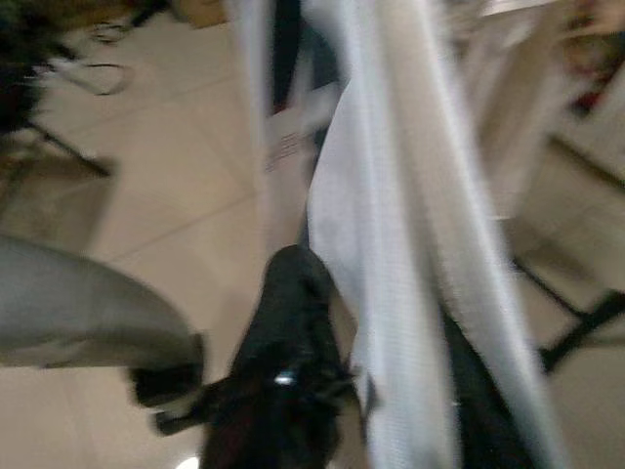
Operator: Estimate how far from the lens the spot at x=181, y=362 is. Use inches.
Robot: 18.3
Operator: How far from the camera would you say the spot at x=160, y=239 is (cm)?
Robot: 93.1
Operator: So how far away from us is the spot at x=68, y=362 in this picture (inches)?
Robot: 13.6
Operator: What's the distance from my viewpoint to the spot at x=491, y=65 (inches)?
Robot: 22.0
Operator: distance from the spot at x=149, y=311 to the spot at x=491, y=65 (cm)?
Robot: 55.4
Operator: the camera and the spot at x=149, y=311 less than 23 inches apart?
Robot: yes
